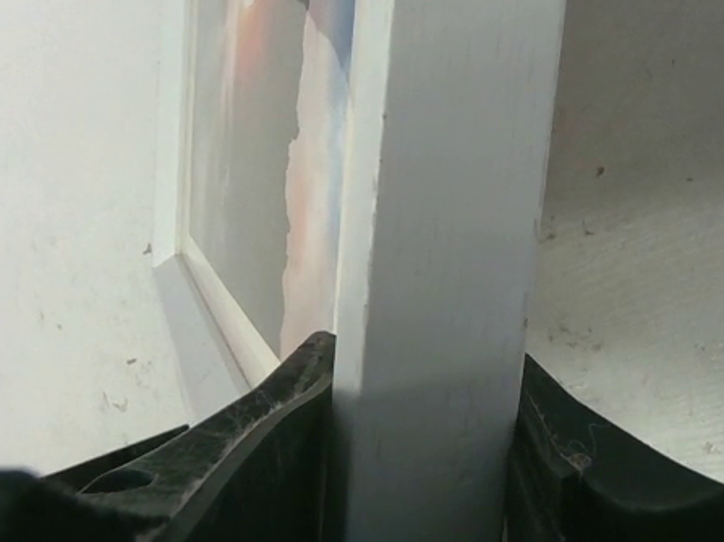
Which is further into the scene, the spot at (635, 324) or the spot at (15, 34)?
spot at (15, 34)
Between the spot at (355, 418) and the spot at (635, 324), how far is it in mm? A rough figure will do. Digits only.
268
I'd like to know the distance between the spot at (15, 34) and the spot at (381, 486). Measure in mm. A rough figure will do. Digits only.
644
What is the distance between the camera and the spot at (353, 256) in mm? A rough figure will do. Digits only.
97
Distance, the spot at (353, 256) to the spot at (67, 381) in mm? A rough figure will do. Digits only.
589
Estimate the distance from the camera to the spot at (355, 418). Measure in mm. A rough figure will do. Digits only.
99
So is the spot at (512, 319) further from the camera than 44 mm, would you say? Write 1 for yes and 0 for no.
1
